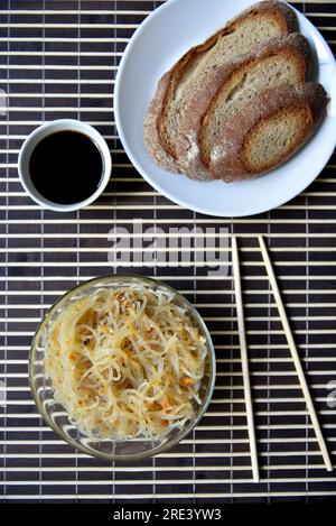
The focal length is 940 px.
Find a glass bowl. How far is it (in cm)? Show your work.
Position in the image: (58, 409)
Endpoints: (87, 282), (130, 459)
Apparent size = sqrt((130 - 87)**2 + (459 - 282)**2) = 182 px
True size ~ 15.6 cm
Depth = focal length * true size / apparent size = 940 * 15.6 / 182 = 80.6 cm
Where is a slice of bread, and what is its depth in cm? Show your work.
Position in the image: (236, 95)
Endpoints: (178, 151), (301, 35)
Apparent size = sqrt((301 - 178)**2 + (151 - 35)**2) = 169 px
True size ~ 14.7 cm
Depth = focal length * true size / apparent size = 940 * 14.7 / 169 = 81.8 cm
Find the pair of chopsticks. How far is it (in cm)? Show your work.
Position in the image: (292, 354)
Endpoints: (234, 238), (328, 469)
Apparent size = sqrt((328 - 234)**2 + (469 - 238)**2) = 249 px
True size ~ 22.9 cm
Depth = focal length * true size / apparent size = 940 * 22.9 / 249 = 86.4 cm
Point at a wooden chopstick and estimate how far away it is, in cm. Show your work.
Position in the image: (243, 358)
Endpoints: (232, 237), (257, 481)
Apparent size = sqrt((257 - 232)**2 + (481 - 237)**2) = 245 px
True size ~ 22.5 cm
Depth = focal length * true size / apparent size = 940 * 22.5 / 245 = 86.3 cm
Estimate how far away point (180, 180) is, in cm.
83.8
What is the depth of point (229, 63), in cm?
81.8
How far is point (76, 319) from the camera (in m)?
0.79
